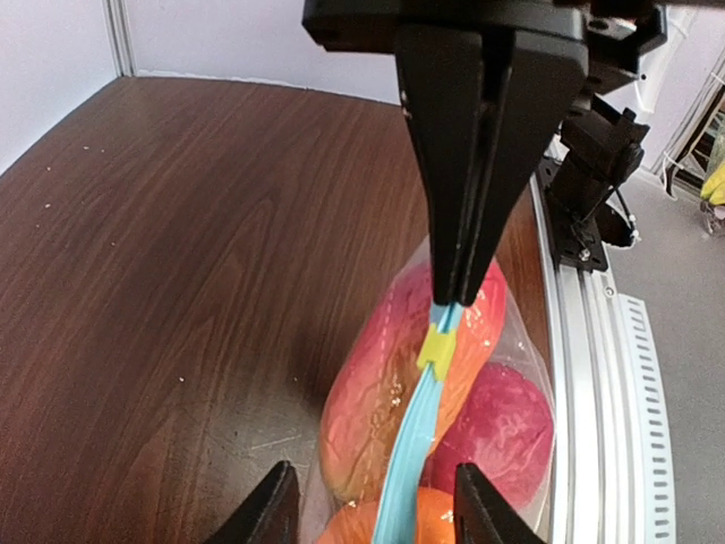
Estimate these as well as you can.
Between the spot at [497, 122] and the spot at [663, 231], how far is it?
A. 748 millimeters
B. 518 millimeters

B.

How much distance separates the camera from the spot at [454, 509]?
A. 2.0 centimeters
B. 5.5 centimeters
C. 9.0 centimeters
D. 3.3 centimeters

C.

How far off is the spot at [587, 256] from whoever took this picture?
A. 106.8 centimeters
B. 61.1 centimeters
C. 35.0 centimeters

C.

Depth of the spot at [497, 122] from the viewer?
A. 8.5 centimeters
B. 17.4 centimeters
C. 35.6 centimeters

A.

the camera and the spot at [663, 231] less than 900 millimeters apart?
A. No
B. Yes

B.

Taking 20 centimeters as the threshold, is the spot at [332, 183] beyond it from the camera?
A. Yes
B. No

A.

